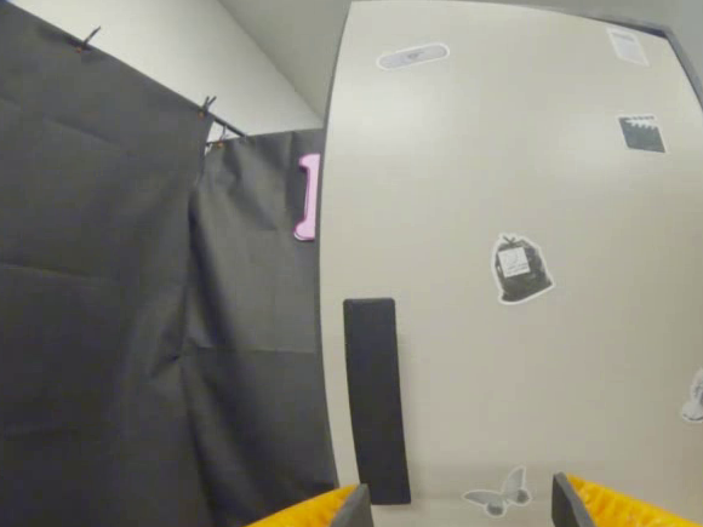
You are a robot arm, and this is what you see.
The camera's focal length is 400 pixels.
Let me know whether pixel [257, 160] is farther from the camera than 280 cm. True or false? false
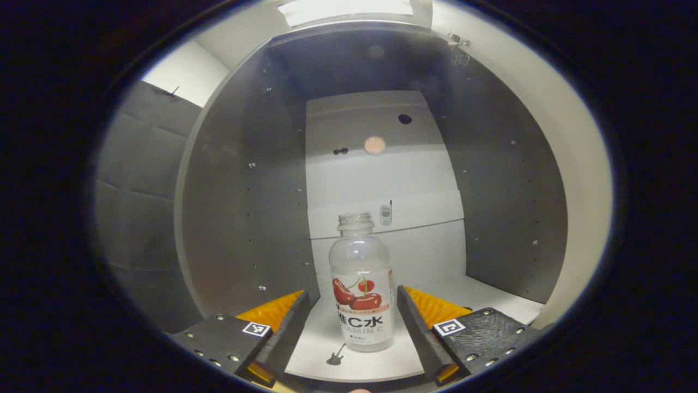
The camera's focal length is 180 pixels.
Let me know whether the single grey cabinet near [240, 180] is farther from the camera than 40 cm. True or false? false
